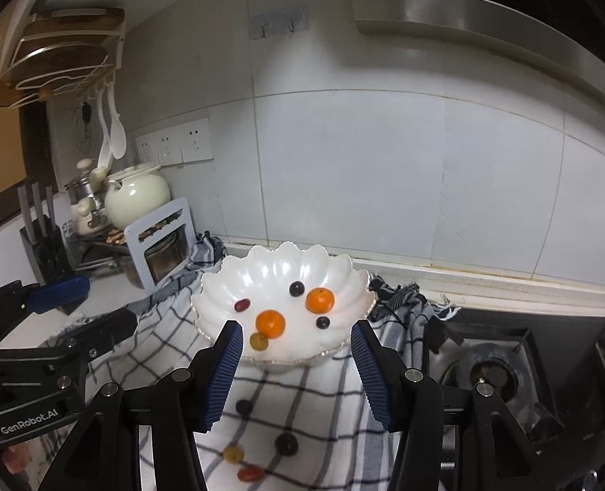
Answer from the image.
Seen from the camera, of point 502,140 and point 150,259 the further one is point 150,259.
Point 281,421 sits 25 centimetres from the camera.
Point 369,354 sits 9 centimetres from the camera.
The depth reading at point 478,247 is 40 centimetres.
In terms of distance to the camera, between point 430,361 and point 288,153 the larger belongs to point 288,153.
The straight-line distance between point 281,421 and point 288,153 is 42 centimetres.
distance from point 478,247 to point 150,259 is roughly 65 centimetres
